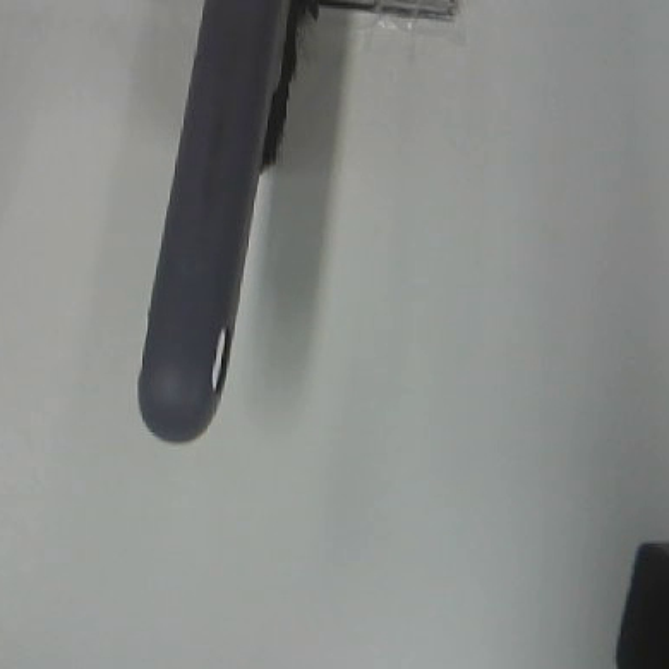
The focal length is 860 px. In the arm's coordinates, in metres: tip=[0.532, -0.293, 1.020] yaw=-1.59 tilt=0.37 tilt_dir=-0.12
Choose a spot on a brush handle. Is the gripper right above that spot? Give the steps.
Brush handle: at (241, 47)
Where the gripper would land: (254, 453)
Gap right in the image ~ -0.008 m
Gap up in the image ~ 0.145 m
Image right, in the arm's axes = (cos(yaw), sin(yaw)) = (cos(-1.59), sin(-1.59)) = (-0.019, -1.000)
Image up, in the arm's axes = (-sin(yaw), cos(yaw)) = (1.000, -0.019)
Move = gap right * image right + gap up * image up = -0.008 * (-0.019, -1.000) + 0.145 * (1.000, -0.019) = (0.145, 0.005) m
Goal = tip + move = (0.532, -0.293) + (0.145, 0.005) = (0.677, -0.288) m
Distance to move = sqrt(0.145**2 + 0.005**2) = 0.145 m
Lined up (within 0.02 m)? 0.145 >= 0.02, so no
